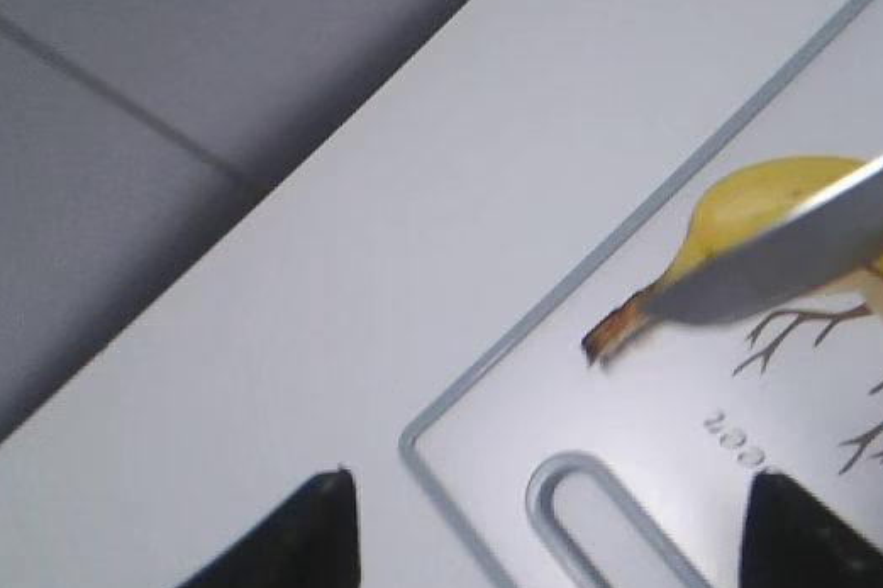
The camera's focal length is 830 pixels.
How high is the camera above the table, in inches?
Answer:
13.2 inches
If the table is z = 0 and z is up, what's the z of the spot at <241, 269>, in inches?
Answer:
0.0 inches
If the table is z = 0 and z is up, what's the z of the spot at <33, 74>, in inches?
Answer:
4.8 inches
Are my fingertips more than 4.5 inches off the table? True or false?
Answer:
True
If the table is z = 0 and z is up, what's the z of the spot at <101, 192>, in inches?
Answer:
2.2 inches
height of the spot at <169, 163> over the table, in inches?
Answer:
1.6 inches
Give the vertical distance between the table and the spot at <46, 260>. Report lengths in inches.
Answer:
2.0 inches
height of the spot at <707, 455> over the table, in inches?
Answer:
0.0 inches
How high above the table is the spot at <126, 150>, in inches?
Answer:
2.5 inches
